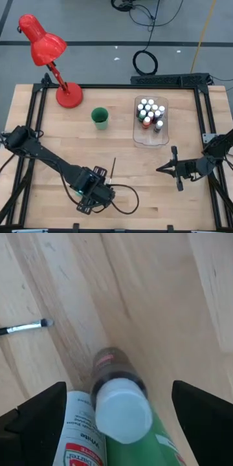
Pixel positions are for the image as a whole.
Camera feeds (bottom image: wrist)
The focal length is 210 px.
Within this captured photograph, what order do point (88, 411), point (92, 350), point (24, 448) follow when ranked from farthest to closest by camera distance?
1. point (92, 350)
2. point (88, 411)
3. point (24, 448)

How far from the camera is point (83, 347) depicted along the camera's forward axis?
0.614 ft

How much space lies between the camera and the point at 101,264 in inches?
6.83

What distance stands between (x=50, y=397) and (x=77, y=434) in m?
0.063

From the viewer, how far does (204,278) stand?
0.183m

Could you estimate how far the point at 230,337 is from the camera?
7.74 inches

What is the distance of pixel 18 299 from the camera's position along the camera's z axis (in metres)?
0.173

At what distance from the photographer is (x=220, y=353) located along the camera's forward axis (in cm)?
19.9

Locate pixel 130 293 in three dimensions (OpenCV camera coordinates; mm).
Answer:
(11, -48, 181)

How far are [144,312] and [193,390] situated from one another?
0.104 meters

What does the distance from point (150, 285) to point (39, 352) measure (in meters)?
0.114

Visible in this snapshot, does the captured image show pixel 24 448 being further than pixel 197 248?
No

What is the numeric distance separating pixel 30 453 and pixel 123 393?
1.85 inches

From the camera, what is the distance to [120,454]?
0.122 m

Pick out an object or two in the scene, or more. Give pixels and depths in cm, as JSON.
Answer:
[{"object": "white cap", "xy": [123, 417], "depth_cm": 9.5}]

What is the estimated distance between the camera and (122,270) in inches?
6.92

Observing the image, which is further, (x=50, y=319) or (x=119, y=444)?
(x=50, y=319)

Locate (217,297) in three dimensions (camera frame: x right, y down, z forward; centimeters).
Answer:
(8.6, -4.4, 18.8)
